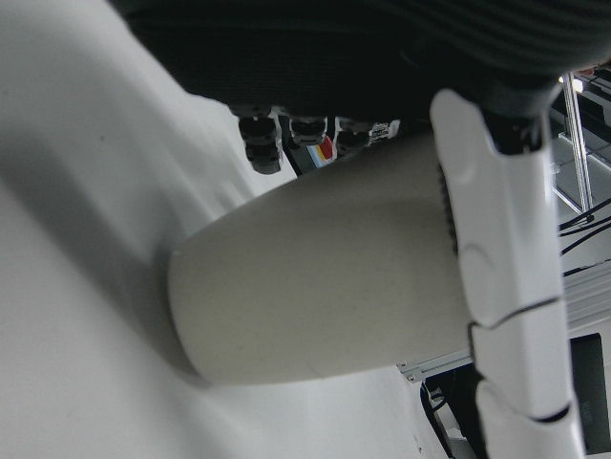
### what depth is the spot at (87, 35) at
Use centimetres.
17.8 cm

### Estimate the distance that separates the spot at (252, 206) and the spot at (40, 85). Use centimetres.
7.8 cm

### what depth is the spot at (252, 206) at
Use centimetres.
13.1 cm

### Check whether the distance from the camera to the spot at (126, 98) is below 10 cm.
nope

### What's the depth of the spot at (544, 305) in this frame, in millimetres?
81 mm

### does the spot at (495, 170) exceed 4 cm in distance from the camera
yep

